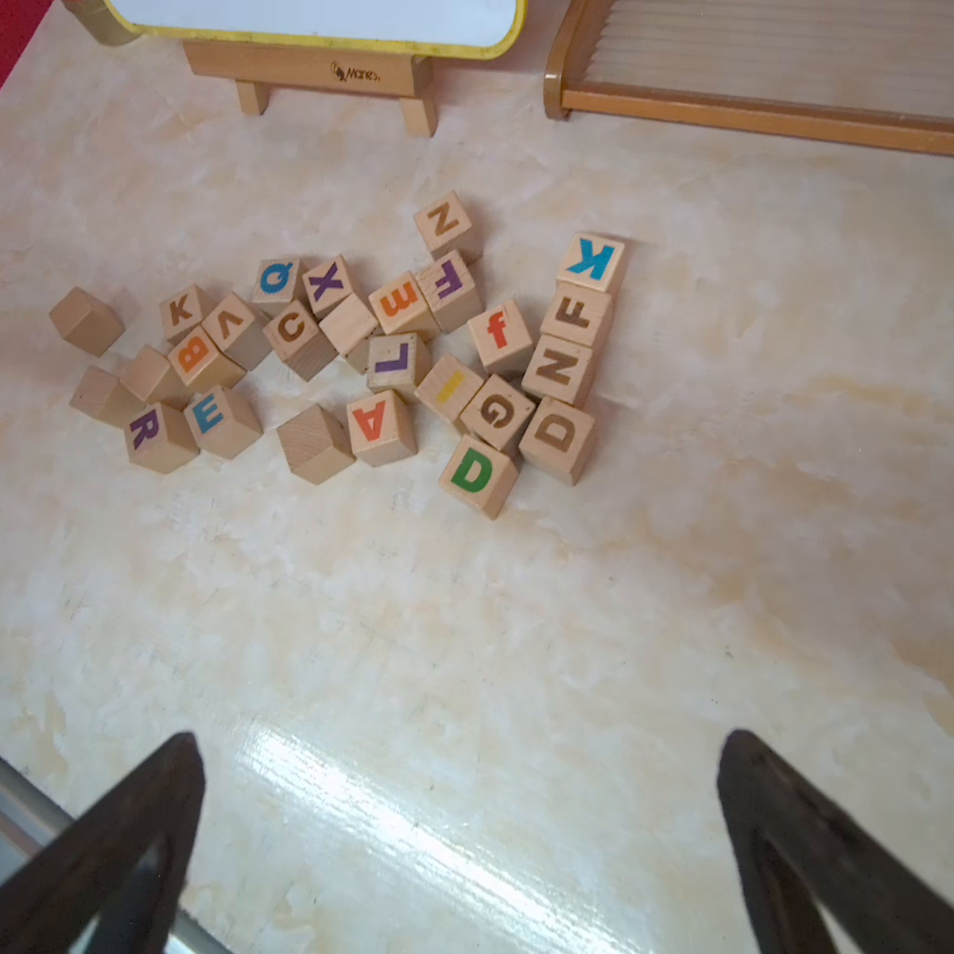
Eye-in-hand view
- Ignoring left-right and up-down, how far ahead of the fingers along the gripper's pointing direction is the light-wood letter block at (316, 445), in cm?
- 21.5 centimeters
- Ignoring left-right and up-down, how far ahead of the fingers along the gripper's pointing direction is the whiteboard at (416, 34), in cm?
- 32.6 centimeters
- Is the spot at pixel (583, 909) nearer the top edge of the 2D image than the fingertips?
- no
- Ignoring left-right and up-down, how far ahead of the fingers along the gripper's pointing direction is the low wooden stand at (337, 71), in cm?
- 36.0 centimeters
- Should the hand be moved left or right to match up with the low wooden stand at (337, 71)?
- left
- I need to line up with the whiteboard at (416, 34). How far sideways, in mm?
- 23 millimeters left
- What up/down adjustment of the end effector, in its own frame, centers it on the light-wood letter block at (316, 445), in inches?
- 1.5 inches down
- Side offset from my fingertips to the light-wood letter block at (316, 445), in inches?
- 3.1 inches left
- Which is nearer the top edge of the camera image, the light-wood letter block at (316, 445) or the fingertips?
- the light-wood letter block at (316, 445)
